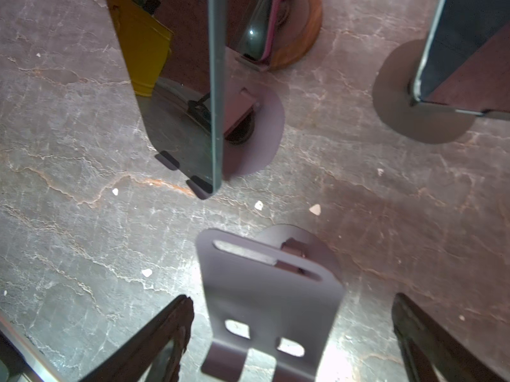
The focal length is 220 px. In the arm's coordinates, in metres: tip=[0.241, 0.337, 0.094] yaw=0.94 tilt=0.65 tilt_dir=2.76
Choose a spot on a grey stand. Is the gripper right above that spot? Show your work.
Grey stand: at (277, 289)
Going straight down, the gripper lands at: (285, 308)
Error right in the picture: about -0.001 m
Error up in the picture: about 0.010 m
Picture right, in the arm's axes = (cos(yaw), sin(yaw)) = (cos(0.94), sin(0.94)) = (0.590, 0.808)
Picture up, in the arm's axes = (-sin(yaw), cos(yaw)) = (-0.808, 0.590)
Move = error right * picture right + error up * picture up = -0.001 * (0.590, 0.808) + 0.010 * (-0.808, 0.590) = (-0.009, 0.005) m
New position = tip + move = (0.241, 0.337) + (-0.009, 0.005) = (0.232, 0.342) m
Length of the move = sqrt((-0.009)^2 + 0.005^2) = 0.010 m
Lined up (within 0.02 m)? 0.010 < 0.02, so yes
